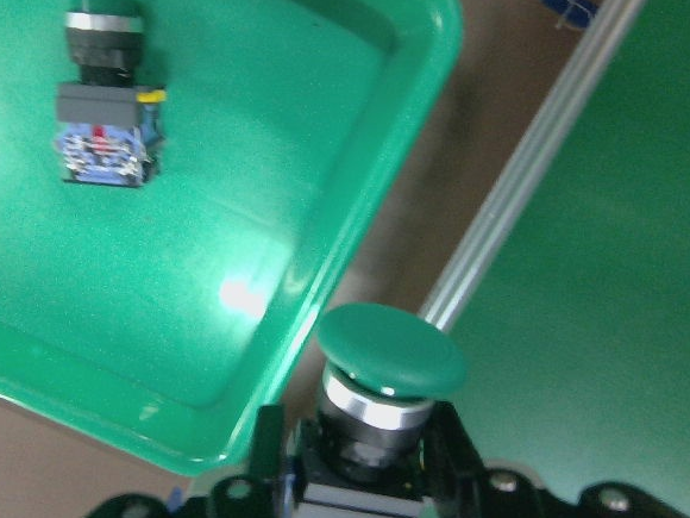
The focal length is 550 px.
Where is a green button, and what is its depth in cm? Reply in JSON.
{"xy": [394, 353], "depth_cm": 13.4}
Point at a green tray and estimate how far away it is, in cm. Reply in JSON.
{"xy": [142, 314], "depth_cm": 27.0}
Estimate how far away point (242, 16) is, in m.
0.233
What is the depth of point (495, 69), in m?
0.237
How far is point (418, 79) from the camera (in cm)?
21.9
